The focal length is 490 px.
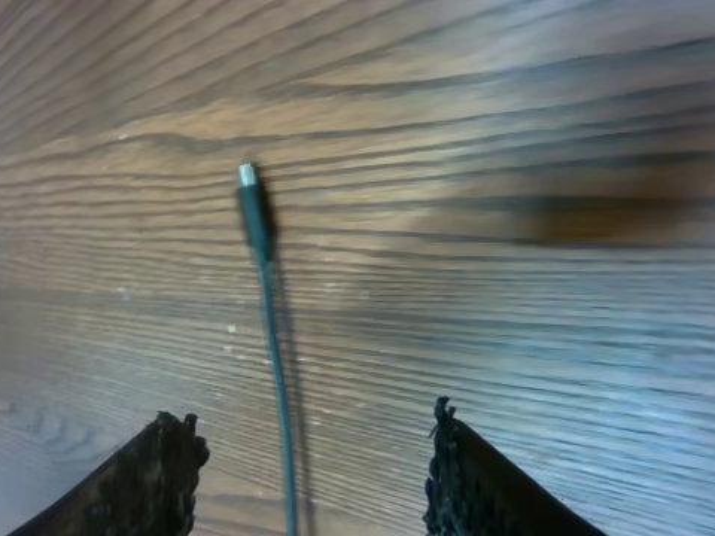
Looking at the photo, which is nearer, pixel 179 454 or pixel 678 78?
pixel 179 454

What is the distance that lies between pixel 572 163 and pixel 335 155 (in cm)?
6.4

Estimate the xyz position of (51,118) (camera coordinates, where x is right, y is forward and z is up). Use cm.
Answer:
(-13.6, 20.2, 6.6)

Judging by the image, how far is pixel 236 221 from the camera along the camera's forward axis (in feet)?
0.56

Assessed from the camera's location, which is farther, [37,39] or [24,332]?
[24,332]

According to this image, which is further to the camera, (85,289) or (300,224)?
(85,289)

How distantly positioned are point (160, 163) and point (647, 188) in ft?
0.52

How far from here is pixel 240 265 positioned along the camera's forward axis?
178mm

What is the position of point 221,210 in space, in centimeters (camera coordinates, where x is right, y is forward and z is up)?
(-5.0, 17.3, 2.1)

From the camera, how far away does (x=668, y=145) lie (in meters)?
0.11

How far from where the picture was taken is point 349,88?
13.6 cm

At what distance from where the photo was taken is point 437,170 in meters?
0.13

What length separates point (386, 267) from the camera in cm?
14.9

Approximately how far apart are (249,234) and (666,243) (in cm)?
11.8

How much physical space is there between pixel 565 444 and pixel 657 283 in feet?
0.17

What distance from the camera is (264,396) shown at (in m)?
0.20

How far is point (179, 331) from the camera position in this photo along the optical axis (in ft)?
0.68

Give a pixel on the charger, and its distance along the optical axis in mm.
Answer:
(274, 358), 182 mm
